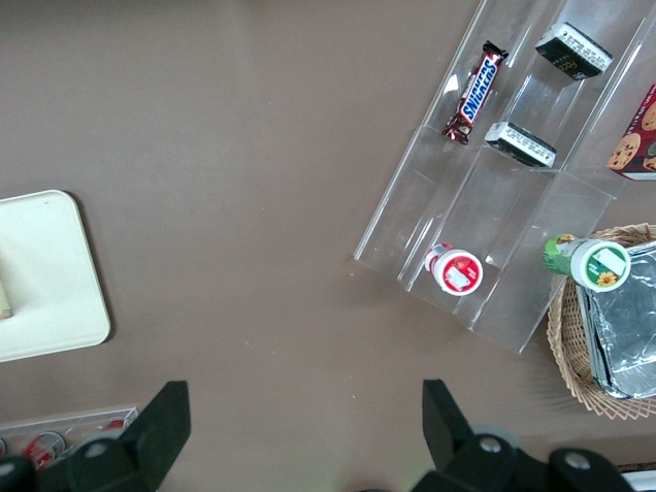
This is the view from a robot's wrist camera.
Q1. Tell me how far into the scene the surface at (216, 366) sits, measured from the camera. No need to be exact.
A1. Approx. 0.67 m

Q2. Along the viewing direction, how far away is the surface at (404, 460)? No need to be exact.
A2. Approx. 0.69 m

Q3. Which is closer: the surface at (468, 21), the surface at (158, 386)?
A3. The surface at (468, 21)

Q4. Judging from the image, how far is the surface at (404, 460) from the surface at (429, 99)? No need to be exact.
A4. Approx. 0.58 m

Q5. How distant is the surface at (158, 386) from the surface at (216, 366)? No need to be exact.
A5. Approx. 0.10 m

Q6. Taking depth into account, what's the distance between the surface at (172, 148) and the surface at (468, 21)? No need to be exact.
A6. Approx. 0.46 m

